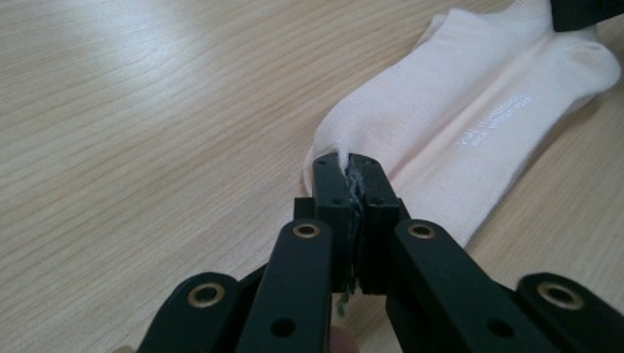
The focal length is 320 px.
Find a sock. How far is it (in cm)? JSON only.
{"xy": [451, 116], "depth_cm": 13.1}
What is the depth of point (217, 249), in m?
0.114
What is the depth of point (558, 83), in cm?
15.3
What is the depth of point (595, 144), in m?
0.158
